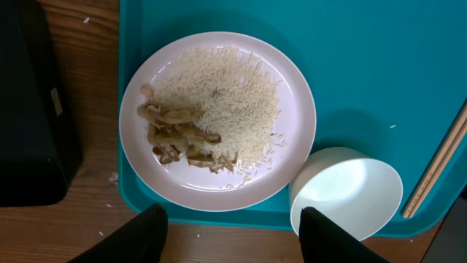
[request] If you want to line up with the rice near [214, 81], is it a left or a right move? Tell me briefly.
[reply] Hmm, left.
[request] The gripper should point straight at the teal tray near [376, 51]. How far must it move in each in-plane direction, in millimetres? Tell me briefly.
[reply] The offset is 139 mm right and 43 mm up.
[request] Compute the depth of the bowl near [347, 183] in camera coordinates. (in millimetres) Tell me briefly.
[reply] Depth: 288 mm.
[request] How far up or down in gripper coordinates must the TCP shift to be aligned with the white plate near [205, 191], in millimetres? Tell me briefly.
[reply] Move 104 mm down.
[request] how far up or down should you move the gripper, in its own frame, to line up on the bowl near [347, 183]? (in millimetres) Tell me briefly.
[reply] It's 110 mm down in the gripper's frame.
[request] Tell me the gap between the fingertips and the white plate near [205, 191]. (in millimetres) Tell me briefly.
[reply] My estimate: 178 mm.
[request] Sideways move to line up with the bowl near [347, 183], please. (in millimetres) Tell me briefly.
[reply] Something like 139 mm right.
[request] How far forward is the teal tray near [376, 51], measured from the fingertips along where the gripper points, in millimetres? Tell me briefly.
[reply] 169 mm along the approach axis.
